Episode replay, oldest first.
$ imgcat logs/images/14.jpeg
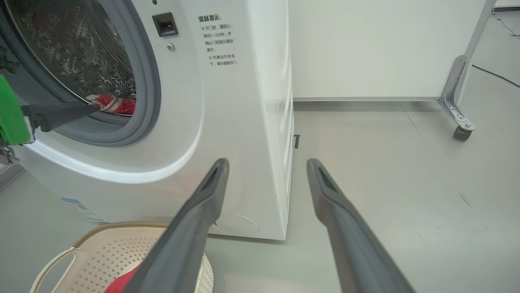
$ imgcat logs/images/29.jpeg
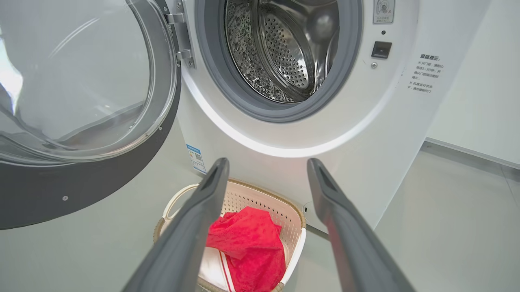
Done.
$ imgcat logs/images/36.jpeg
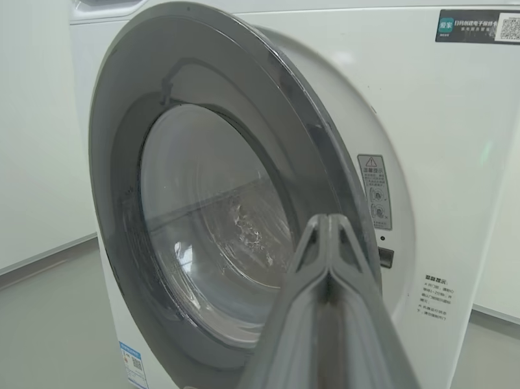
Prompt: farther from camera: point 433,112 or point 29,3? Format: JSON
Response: {"value": "point 29,3"}

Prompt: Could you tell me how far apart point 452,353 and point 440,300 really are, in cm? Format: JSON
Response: {"value_cm": 6.1}

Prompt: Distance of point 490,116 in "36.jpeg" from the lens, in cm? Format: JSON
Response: {"value_cm": 21.5}

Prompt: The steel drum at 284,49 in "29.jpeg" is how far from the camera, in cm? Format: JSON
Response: {"value_cm": 68.7}

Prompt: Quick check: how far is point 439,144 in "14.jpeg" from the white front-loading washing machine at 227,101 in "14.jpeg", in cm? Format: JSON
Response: {"value_cm": 75.6}

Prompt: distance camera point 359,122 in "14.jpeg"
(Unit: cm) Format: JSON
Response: {"value_cm": 78.7}

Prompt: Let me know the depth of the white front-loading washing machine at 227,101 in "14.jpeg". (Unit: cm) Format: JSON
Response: {"value_cm": 22.3}

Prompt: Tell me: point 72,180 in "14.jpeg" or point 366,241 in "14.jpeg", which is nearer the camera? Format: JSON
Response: {"value": "point 366,241 in \"14.jpeg\""}

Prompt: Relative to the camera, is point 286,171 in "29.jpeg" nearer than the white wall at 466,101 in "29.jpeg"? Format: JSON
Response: {"value": true}

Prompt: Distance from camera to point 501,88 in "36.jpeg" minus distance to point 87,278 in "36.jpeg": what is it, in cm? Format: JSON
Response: {"value_cm": -88.9}

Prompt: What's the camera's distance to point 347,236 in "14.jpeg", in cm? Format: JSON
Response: {"value_cm": 6.5}

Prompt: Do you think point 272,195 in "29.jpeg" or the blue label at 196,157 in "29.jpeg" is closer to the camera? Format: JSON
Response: {"value": "point 272,195 in \"29.jpeg\""}

